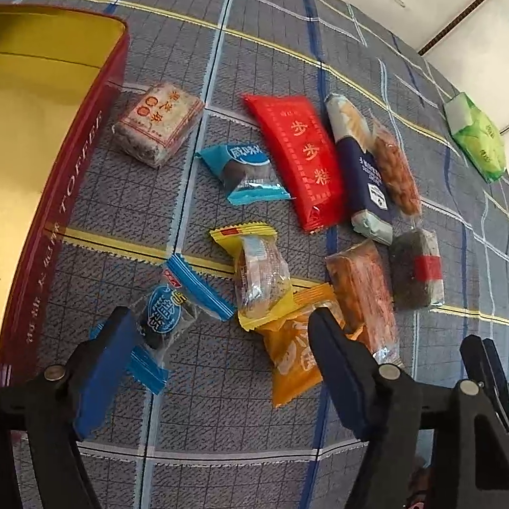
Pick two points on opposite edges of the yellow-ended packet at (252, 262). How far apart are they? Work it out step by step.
Real size ≈ 5.9 cm
Edges: (240, 224), (272, 319)
Size in pixels = sqrt((272 - 240)^2 + (319 - 224)^2) = 100 px
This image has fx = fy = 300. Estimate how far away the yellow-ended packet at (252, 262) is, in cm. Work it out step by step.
Distance from the camera = focal length * real size / size in pixels = 300 * 5.9 / 100 = 17.7 cm
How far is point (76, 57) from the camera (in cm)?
16.8
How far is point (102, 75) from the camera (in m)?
0.130
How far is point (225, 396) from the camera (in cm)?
15.7
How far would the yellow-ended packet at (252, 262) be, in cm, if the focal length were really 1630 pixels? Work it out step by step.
Distance from the camera = focal length * real size / size in pixels = 1630 * 5.9 / 100 = 96.2 cm
